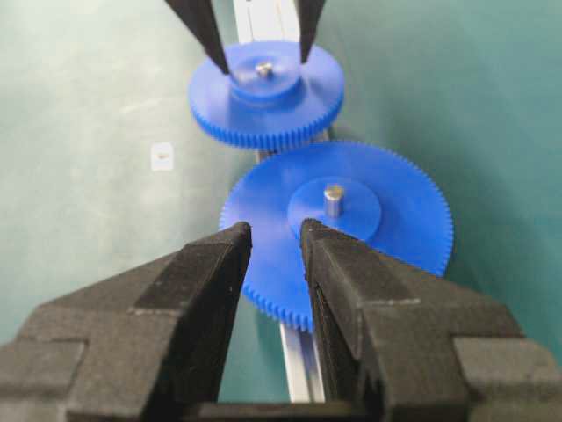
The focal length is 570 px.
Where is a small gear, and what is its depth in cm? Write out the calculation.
Pixel: (274, 101)
Endpoints: (189, 95), (342, 95)
Size in pixels = 342 - 189 = 153 px
Real size: about 11.2 cm
Distance from the camera = focal length * real size / size in pixels = 570 * 11.2 / 153 = 41.7 cm
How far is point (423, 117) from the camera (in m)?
0.500
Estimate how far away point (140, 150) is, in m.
0.504
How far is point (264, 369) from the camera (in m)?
0.368
